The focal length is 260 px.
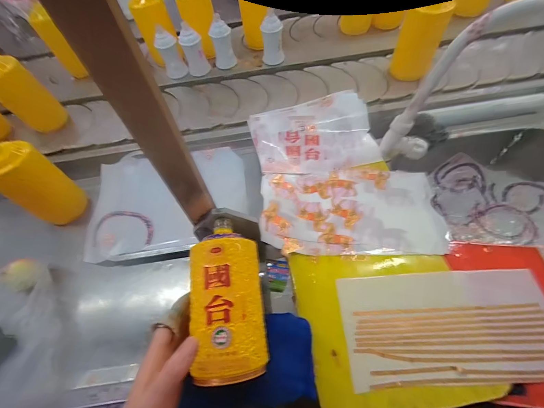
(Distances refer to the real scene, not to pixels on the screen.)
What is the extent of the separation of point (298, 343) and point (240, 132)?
46.7 centimetres

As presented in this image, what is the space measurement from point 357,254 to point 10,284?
0.571 meters

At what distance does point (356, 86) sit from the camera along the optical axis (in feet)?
2.169

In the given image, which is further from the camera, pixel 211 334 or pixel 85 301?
pixel 85 301

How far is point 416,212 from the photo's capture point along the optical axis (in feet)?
1.489

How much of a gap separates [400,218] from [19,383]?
2.024 ft

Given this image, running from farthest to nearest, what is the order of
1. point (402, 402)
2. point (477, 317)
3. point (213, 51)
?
point (213, 51)
point (477, 317)
point (402, 402)

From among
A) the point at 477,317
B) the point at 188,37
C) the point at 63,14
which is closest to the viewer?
the point at 63,14

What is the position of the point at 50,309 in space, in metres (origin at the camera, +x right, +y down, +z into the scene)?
(-0.346, 0.165, 0.401)

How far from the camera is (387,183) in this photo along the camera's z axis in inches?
19.56

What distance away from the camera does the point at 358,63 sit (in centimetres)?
69.4

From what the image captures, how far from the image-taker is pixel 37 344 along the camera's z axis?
0.360 metres

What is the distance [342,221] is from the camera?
0.469 metres

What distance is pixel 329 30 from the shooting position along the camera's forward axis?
0.811 m

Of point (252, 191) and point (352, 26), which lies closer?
point (252, 191)

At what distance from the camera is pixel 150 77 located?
0.699 feet

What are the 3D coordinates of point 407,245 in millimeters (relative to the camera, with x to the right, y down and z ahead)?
(225, 70, 426)

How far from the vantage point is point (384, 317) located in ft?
1.241

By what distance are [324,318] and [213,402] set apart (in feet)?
0.595

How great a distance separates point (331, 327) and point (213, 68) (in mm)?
722

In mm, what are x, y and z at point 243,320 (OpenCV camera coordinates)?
(-32, 128, 283)

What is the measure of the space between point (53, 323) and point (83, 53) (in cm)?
40.7
